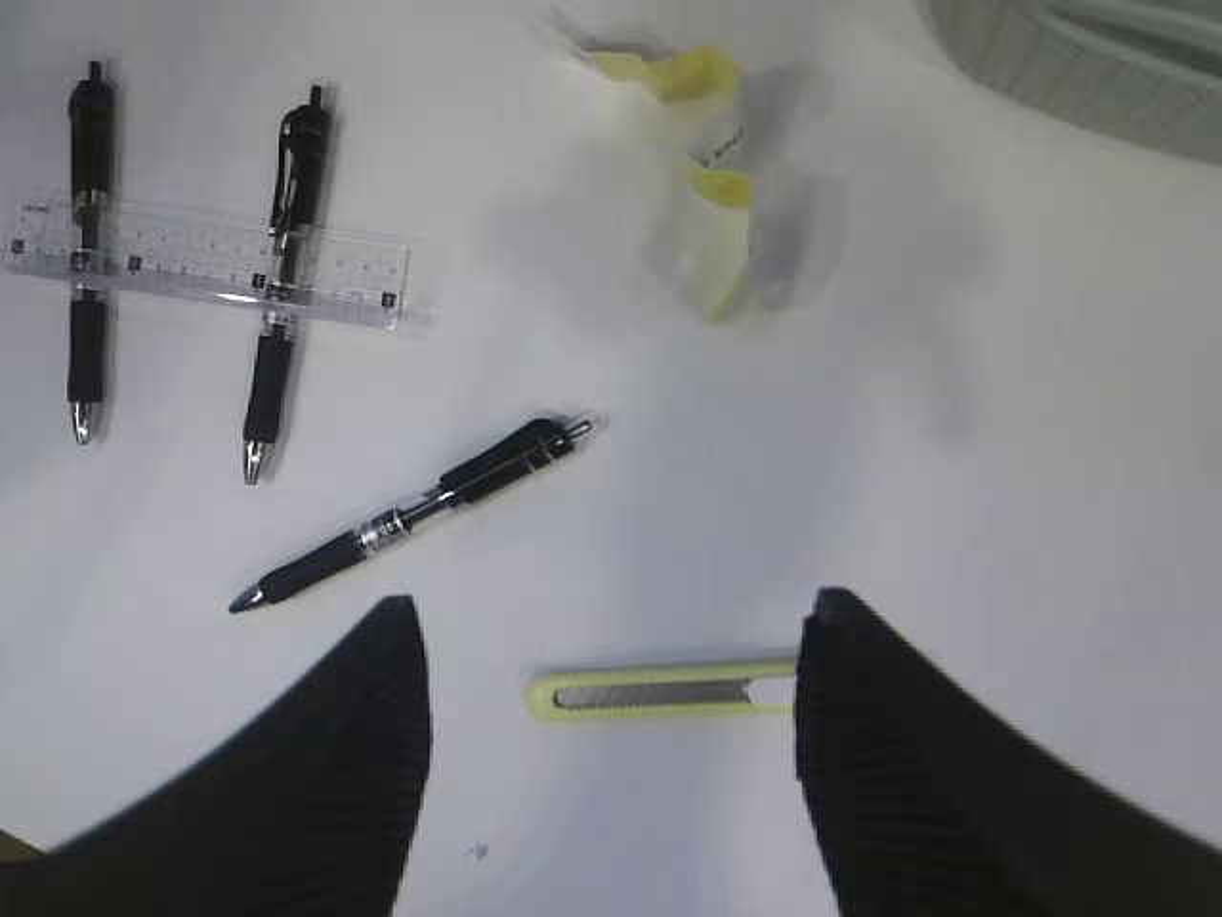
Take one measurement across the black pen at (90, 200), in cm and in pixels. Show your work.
True size ≈ 14.6 cm
Edge pixels: (89, 440), (92, 62)
Apparent size = √((92 − 89)² + (440 − 62)²) = 378 px
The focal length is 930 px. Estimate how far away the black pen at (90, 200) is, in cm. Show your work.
Depth = focal length × true size / apparent size = 930 × 14.6 / 378 = 35.9 cm
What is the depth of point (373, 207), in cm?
34.8
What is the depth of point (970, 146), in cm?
31.0
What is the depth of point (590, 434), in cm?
32.7
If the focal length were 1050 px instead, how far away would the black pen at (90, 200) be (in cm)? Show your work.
Depth = focal length × true size / apparent size = 1050 × 14.6 / 378 = 40.6 cm
